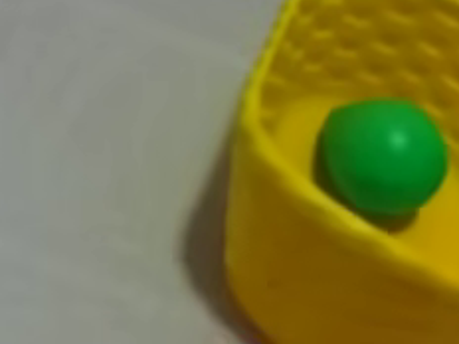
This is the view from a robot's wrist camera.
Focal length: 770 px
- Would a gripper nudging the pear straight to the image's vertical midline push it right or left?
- left
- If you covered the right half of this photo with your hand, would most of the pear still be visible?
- no
